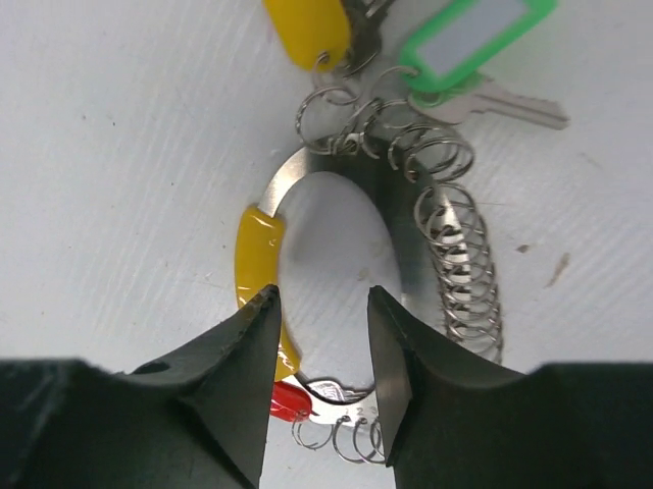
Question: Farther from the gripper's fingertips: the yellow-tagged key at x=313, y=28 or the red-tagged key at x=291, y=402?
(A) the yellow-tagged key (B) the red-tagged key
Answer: (A)

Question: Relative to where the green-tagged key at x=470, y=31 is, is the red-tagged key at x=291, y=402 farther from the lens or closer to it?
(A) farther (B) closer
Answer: (A)

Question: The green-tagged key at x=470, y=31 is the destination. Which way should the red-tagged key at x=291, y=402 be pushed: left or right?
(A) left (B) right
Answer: (B)

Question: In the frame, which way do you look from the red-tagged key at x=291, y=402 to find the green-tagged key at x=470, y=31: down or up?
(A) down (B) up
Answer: (B)

